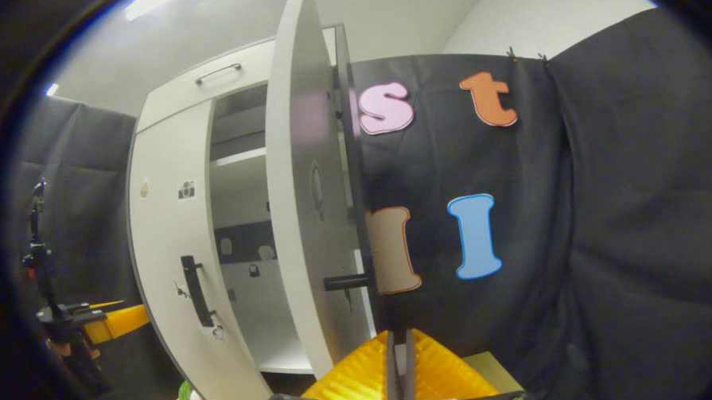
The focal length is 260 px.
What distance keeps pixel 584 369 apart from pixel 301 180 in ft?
2.979

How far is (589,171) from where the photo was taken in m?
0.468

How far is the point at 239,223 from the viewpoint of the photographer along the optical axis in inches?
22.09

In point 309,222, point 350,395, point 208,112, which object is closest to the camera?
point 350,395

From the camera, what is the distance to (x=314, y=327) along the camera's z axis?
0.097 meters

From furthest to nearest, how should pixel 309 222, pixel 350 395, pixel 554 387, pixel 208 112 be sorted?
pixel 554 387 > pixel 208 112 > pixel 309 222 > pixel 350 395

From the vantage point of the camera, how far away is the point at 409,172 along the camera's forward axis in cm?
61.9

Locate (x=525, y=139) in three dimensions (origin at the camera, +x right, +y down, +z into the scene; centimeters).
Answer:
(45.8, -20.8, 58.0)

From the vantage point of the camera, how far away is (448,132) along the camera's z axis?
62.4cm

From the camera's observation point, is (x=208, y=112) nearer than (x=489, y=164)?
Yes

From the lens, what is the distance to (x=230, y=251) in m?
0.554

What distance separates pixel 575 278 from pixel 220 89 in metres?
0.944

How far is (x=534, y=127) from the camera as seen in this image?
22.72 inches

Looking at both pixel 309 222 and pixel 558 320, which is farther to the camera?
pixel 558 320

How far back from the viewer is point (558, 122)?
559 mm

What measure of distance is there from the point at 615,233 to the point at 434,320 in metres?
0.533

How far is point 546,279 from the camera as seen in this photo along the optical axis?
52.2cm

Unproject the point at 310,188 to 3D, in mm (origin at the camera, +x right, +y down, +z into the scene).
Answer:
(-24, -7, 133)

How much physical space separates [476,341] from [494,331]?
6.2 cm

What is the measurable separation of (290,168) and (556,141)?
0.762 m

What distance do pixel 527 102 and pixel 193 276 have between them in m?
0.904

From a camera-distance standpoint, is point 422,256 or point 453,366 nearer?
point 453,366

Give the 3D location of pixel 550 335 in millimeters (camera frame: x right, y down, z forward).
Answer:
(580, 460, 498)
